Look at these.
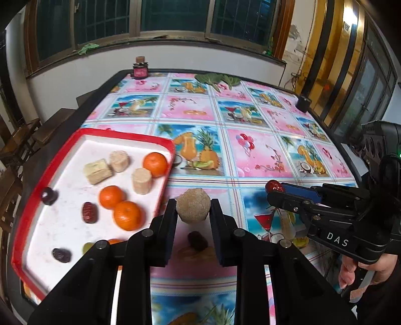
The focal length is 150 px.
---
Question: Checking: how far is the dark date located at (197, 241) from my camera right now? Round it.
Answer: Its depth is about 16 cm.

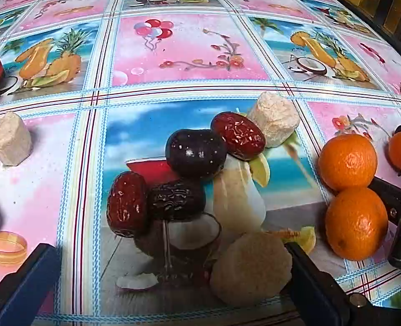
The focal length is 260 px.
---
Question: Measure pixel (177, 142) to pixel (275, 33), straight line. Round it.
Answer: I get 21 cm.

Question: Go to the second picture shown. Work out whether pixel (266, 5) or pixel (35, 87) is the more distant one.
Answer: It's pixel (266, 5).

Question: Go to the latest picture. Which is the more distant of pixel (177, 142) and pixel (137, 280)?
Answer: The farther one is pixel (177, 142).

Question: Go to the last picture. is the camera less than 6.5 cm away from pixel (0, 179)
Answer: no

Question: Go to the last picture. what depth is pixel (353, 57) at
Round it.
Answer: It's about 25 cm away.

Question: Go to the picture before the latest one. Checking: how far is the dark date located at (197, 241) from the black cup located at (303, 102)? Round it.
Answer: About 63 cm apart.

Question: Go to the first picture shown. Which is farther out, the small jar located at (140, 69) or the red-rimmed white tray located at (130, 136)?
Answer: The small jar, I'd say.

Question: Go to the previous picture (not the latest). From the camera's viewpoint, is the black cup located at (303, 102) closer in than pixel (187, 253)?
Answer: no

